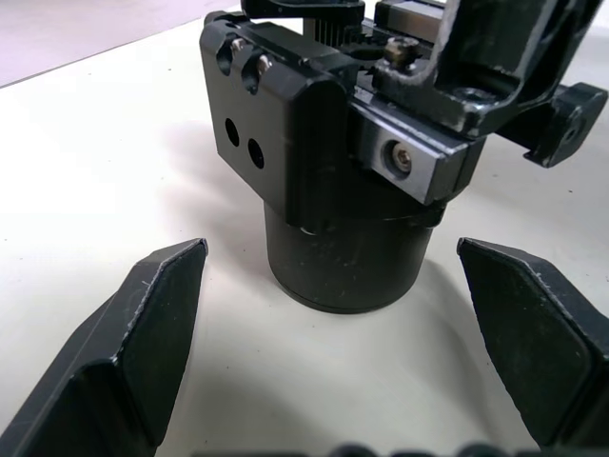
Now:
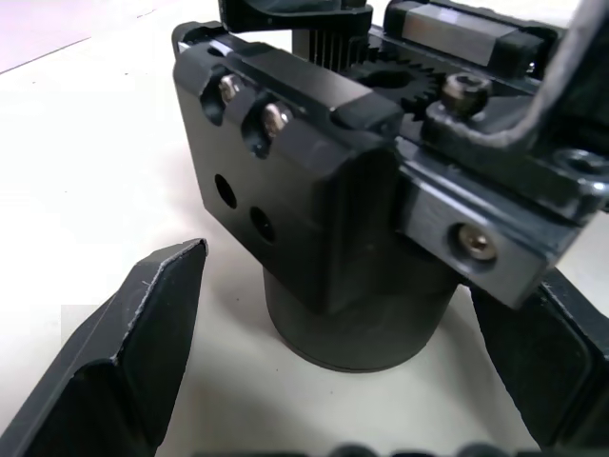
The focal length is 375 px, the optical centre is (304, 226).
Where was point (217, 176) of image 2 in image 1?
[227, 120]
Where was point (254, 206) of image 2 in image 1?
[250, 138]
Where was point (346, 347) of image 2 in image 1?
[334, 287]
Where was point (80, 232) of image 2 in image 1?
[114, 190]
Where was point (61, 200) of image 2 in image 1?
[101, 164]
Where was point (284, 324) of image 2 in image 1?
[281, 268]
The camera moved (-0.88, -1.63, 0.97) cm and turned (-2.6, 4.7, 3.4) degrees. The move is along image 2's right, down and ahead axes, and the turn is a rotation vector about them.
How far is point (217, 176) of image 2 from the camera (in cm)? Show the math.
Same point in image 1: (227, 120)
Lens distortion: small
With the camera's turn undone = (227, 120) rotated by (2.6, -4.7, -3.4) degrees = (186, 105)
Shift in y = 105 - 176 = -71 px
Pixels from centre = 105 - 226 = -121 px
Depth = (focal length × move down - pixels from centre × move ahead) / shift = (375 × (-1.63) - (-121) × 0.97) / (-71) = (-611.25 - (-117.37)) / (-71) = -493.88 / (-71) = 7.0 cm
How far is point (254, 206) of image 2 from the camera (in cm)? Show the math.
Same point in image 1: (250, 138)
Lens distortion: small
With the camera's turn undone = (250, 138) rotated by (2.6, -4.7, -3.4) degrees = (212, 123)
Shift in y = 123 - 206 = -83 px
Pixels from centre = 123 - 226 = -103 px
Depth = (focal length × move down - pixels from centre × move ahead) / shift = (375 × (-1.63) - (-103) × 0.97) / (-83) = (-611.25 - (-99.91)) / (-83) = -511.34 / (-83) = 6.2 cm
